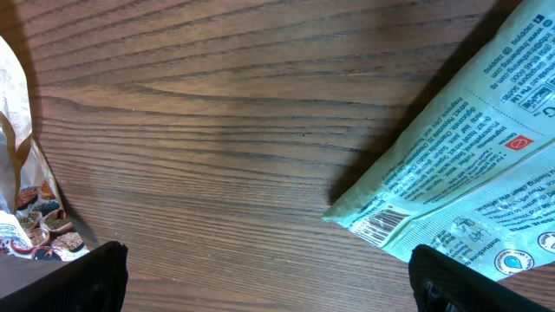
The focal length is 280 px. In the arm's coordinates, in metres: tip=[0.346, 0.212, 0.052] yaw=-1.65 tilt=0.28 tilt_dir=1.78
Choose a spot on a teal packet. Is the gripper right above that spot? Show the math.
Teal packet: pixel (453, 194)
Going straight down, the gripper lands at: (305, 170)
Gap right in the picture ≈ 0.065 m
Gap up in the picture ≈ 0.007 m (measured in the arm's xy plane; from this camera angle, the point appears below the landing spot)
Picture right, in the arm's axes = (cos(yaw), sin(yaw)) = (cos(-1.65), sin(-1.65)) = (-0.079, -0.997)
Picture up, in the arm's axes = (-sin(yaw), cos(yaw)) = (0.997, -0.079)
Move = gap right · picture right + gap up · picture up = 0.065 · (-0.079, -0.997) + 0.007 · (0.997, -0.079) = (0.002, -0.065) m
New position = tip + move = (0.346, 0.212) + (0.002, -0.065) = (0.348, 0.147) m
Distance to move = √(0.002² + (-0.065)²) = 0.065 m
Lined up (within 0.02 m)? 0.065 ≥ 0.02, so no
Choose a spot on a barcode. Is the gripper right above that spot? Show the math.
Barcode: pixel (375, 228)
Going straight down, the gripper lands at: (305, 170)
Gap right in the picture ≈ 0.038 m
Gap up in the picture ≈ -0.020 m
Picture right, in the arm's axes = (cos(yaw), sin(yaw)) = (cos(-1.65), sin(-1.65)) = (-0.079, -0.997)
Picture up, in the arm's axes = (-sin(yaw), cos(yaw)) = (0.997, -0.079)
Move = gap right · picture right + gap up · picture up = 0.038 · (-0.079, -0.997) + (-0.020) · (0.997, -0.079) = (-0.023, -0.036) m
New position = tip + move = (0.346, 0.212) + (-0.023, -0.036) = (0.323, 0.176) m
Distance to move = √((-0.023)² + (-0.036)²) = 0.043 m
Lined up (within 0.02 m)? 0.043 ≥ 0.02, so no
